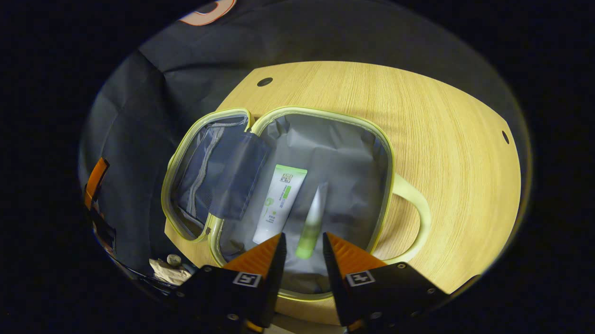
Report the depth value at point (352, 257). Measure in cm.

Roughly 8.5cm.

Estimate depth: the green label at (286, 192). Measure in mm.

Roughly 232mm.

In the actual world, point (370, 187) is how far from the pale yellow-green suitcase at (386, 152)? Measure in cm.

Roughly 6.7cm.

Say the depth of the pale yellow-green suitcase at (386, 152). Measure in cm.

Roughly 17.1cm.

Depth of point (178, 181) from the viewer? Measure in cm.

Roughly 27.3cm.

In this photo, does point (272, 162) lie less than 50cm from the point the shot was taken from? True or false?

True.

